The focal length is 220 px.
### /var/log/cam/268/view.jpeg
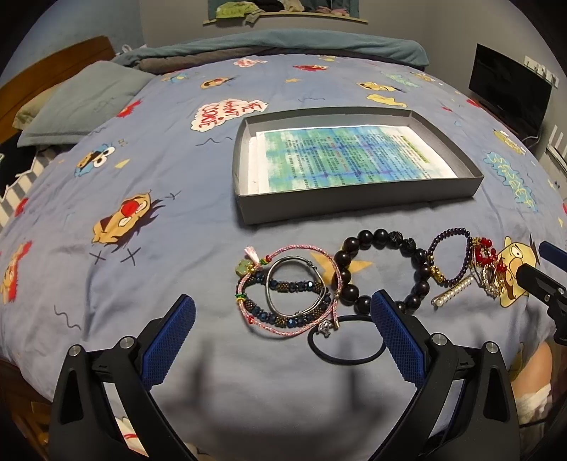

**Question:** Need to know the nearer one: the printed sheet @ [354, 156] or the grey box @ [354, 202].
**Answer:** the grey box

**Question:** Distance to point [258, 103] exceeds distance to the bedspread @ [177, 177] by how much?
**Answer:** 13.3 cm

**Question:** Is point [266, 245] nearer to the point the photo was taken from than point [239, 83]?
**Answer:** yep

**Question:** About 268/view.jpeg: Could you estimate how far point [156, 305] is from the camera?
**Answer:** 15.2 cm

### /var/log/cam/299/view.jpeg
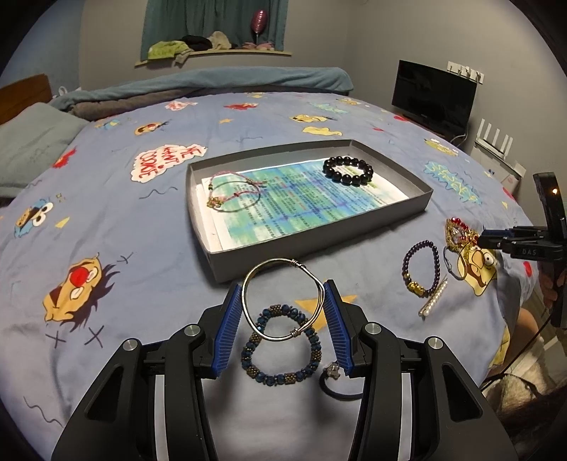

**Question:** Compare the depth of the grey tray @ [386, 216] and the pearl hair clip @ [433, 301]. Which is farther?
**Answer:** the grey tray

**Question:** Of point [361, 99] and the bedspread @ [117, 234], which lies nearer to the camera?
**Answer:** the bedspread @ [117, 234]

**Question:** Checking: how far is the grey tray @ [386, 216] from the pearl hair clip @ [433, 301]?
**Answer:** 10.5 cm

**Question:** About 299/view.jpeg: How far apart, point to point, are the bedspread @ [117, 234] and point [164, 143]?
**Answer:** 30.2 cm

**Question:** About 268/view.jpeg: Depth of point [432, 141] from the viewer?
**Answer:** 26.4 cm

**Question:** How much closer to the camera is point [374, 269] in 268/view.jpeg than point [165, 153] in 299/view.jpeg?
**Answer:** 19.1 cm

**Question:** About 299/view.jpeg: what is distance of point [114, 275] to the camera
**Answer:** 16.4 cm

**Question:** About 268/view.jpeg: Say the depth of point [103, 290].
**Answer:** 15.7 cm

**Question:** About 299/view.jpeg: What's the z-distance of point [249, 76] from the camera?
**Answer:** 95.3 cm

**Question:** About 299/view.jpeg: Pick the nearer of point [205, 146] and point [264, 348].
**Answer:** point [264, 348]

